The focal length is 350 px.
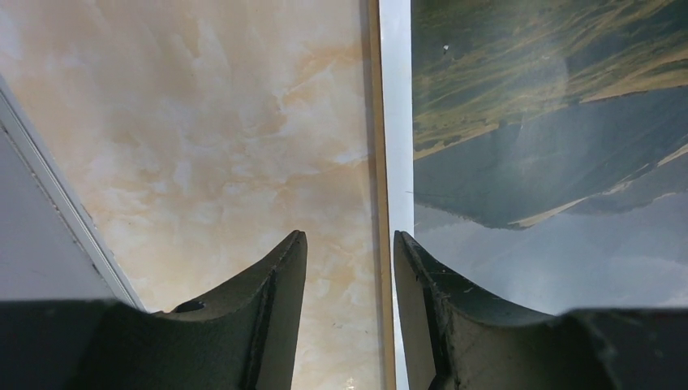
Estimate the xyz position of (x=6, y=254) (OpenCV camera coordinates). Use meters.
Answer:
(-0.176, 0.030, 0.178)

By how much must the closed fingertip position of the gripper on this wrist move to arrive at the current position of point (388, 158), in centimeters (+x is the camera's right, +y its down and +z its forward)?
(1.7, -3.6, 1.0)

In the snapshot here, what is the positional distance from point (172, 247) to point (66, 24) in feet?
0.35

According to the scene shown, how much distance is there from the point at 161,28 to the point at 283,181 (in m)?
0.08

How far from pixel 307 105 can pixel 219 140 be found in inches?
1.70

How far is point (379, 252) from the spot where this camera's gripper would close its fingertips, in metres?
0.04

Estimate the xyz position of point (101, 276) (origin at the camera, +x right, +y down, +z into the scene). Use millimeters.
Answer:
(-135, 44, 188)

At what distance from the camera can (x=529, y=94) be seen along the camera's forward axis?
14.8cm

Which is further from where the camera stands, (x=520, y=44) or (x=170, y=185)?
(x=170, y=185)

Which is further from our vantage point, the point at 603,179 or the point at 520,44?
the point at 603,179

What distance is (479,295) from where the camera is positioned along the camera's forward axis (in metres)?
0.08

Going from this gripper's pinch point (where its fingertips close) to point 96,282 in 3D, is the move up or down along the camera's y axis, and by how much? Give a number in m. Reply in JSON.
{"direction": "down", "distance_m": 0.028}

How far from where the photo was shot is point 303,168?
16.2 cm

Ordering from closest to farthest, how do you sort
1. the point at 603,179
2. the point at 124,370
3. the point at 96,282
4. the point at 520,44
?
the point at 124,370 → the point at 520,44 → the point at 603,179 → the point at 96,282

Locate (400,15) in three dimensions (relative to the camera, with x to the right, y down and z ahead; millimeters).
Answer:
(20, -69, 135)

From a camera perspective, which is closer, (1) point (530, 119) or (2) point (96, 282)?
(1) point (530, 119)

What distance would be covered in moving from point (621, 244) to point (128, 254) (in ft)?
0.84

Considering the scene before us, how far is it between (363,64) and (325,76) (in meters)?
0.02

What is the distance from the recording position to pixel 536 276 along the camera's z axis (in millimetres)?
186

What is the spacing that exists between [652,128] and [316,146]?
5.86 inches

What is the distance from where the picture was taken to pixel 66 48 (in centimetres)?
14.0

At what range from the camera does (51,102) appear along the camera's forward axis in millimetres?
149

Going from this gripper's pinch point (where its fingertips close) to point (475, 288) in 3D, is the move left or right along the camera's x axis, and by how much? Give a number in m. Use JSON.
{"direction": "right", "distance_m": 0.031}

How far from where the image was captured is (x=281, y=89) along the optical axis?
0.15 m

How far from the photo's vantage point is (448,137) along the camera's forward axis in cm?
15.6

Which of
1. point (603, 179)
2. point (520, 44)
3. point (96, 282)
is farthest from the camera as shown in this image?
point (96, 282)

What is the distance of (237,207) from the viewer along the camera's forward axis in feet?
0.56
